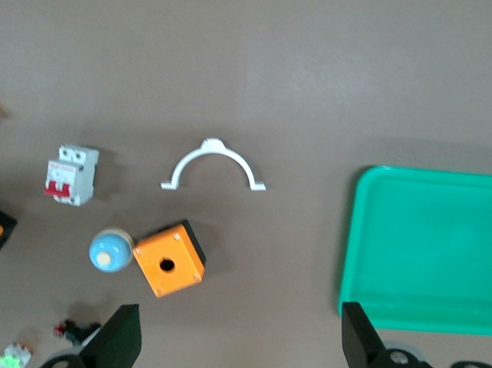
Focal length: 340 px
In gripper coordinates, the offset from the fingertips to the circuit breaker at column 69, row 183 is 9.5 inches left, 1.1 inches up and 11.6 inches forward.
